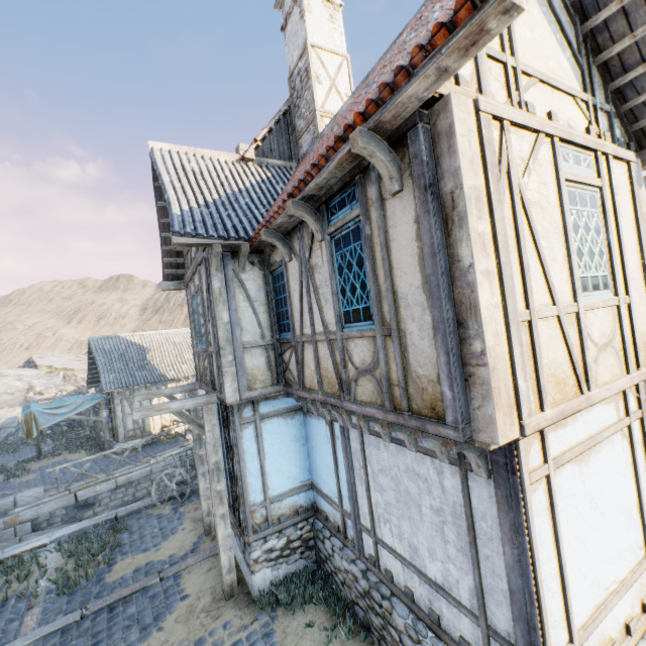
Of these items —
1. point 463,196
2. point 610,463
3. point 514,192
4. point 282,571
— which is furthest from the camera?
point 282,571

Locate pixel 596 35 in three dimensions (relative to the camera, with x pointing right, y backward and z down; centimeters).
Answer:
(359, -425, -378)

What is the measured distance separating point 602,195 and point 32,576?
45.2ft

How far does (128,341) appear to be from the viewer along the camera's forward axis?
19.9m

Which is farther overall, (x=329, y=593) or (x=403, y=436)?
(x=329, y=593)

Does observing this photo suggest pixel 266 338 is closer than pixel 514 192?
No

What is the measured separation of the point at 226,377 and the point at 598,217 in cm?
606

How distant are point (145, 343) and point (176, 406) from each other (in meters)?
16.4

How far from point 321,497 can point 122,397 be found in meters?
15.6

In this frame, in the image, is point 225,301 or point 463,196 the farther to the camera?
point 225,301

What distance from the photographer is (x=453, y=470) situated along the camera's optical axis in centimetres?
375

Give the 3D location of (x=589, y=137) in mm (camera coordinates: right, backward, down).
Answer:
(3172, -3838, -2201)

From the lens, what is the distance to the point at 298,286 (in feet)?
18.2

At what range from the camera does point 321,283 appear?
482 centimetres

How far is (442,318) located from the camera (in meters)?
2.89

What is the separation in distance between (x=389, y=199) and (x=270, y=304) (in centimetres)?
378

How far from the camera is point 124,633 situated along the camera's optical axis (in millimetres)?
6027

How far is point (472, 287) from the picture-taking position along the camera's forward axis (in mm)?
2736

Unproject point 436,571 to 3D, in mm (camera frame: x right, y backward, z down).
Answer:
(1464, -4164, 3208)

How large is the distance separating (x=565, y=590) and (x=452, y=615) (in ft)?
4.79

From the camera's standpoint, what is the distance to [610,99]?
4.50 meters

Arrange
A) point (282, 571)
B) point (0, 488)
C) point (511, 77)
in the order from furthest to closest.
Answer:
point (0, 488) → point (282, 571) → point (511, 77)

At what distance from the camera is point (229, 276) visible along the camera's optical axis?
20.5 feet
